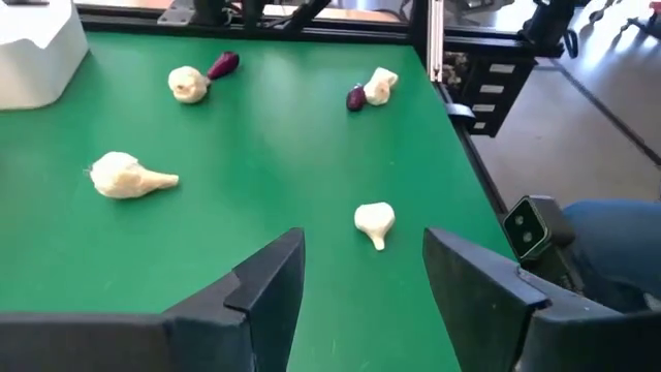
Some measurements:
distant one of the garlic bulb @ (374, 219), the spot at (485, 202): the spot at (485, 202)
farther object (the spot at (598, 172) | the spot at (626, 43)): the spot at (626, 43)
the spot at (485, 202) distance from the garlic bulb @ (374, 219): 13.9 cm
the spot at (631, 21) distance to camera: 348.1 cm
range the spot at (598, 172) to the spot at (368, 48): 190.1 cm
